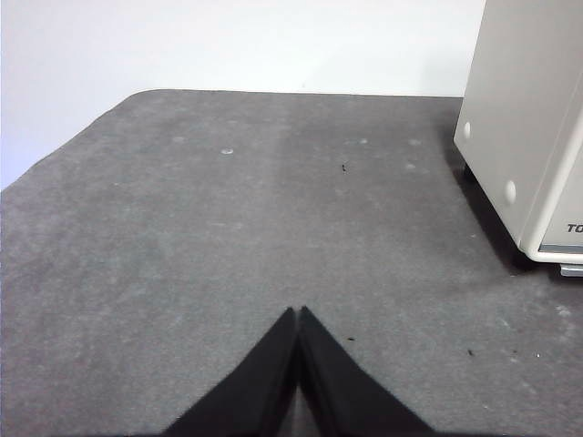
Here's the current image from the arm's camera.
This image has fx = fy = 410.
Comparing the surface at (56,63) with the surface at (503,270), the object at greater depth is the surface at (56,63).
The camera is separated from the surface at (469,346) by 10 inches.
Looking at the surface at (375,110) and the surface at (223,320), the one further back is the surface at (375,110).
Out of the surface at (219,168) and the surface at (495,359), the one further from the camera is the surface at (219,168).
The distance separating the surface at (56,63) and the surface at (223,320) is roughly 25 inches.
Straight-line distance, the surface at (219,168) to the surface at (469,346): 12 inches.
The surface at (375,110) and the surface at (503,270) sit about 15 inches from each other.
